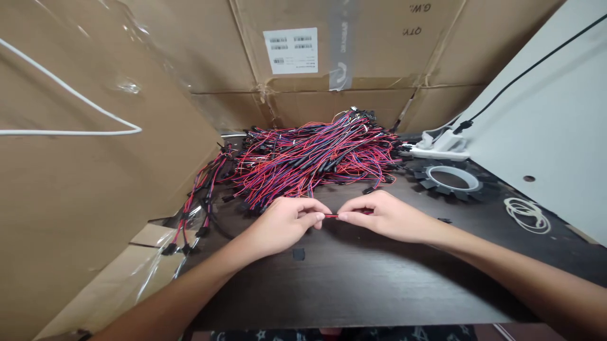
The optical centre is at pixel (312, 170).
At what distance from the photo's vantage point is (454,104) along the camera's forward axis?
374 mm

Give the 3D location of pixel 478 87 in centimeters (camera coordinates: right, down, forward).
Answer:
(37.3, -24.8, 33.5)

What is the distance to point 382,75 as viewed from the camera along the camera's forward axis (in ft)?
1.02

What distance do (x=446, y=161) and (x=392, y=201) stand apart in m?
0.28

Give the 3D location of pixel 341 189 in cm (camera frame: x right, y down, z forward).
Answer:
(6.1, 5.4, 31.4)

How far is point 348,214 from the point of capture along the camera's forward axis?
0.20 metres

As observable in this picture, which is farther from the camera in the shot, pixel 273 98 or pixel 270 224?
pixel 273 98

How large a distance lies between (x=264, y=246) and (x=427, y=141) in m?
0.43

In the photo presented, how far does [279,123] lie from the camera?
0.46 meters

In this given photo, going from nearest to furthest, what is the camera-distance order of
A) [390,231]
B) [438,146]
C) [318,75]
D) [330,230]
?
[390,231] < [330,230] < [318,75] < [438,146]

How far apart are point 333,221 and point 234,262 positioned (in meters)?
0.16

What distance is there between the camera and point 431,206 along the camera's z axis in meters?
0.28

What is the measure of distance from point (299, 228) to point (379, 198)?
10.9 centimetres

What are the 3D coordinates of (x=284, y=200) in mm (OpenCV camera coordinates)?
(-36, 53, 192)

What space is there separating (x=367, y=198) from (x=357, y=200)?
0.01 meters

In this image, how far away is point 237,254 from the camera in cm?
15.1

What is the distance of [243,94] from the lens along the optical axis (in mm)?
385

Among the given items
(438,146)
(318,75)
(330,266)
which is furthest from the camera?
(438,146)

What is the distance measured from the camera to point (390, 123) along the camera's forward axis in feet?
1.40

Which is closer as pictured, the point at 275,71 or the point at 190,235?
the point at 190,235

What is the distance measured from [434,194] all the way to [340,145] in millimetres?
228

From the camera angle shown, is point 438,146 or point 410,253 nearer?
point 410,253

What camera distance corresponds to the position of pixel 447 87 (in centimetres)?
33.1
